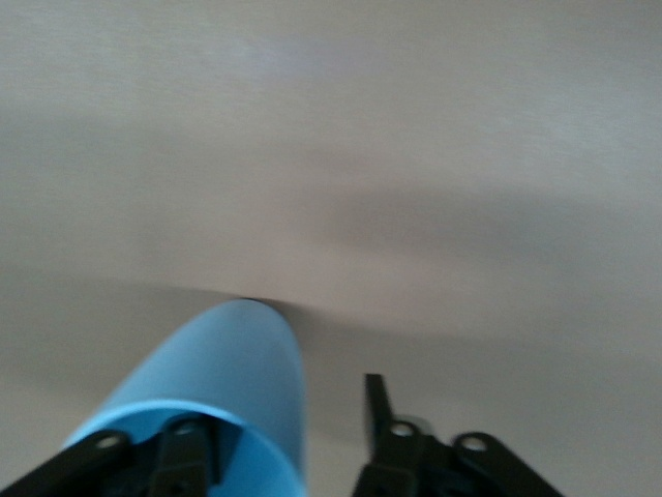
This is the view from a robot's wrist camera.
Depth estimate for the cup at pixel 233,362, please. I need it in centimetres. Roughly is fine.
14
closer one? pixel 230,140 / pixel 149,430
pixel 149,430
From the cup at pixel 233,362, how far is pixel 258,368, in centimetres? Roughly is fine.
1
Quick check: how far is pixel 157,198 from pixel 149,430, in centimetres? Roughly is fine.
11
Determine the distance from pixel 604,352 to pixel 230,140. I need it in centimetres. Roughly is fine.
24
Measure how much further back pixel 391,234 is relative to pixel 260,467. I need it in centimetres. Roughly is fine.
6
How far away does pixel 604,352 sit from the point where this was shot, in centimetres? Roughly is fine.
23
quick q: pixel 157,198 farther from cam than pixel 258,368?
Yes
